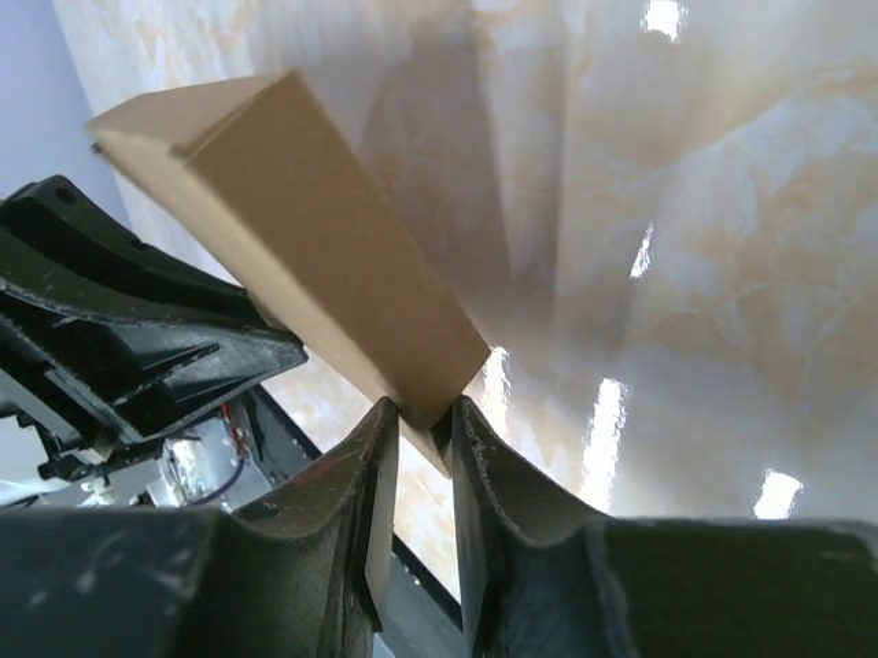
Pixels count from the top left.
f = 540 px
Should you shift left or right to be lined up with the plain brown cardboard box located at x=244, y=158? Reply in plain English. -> Measured against the claw, the plain brown cardboard box lies left.
